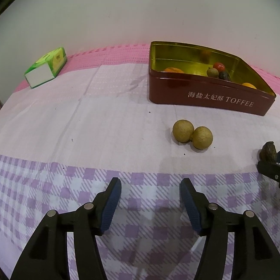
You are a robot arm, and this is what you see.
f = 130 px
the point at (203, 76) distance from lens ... 13.9 centimetres
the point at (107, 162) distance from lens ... 13.8 centimetres
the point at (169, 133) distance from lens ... 15.5 centimetres
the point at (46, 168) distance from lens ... 13.6 centimetres
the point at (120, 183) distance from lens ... 11.9 centimetres
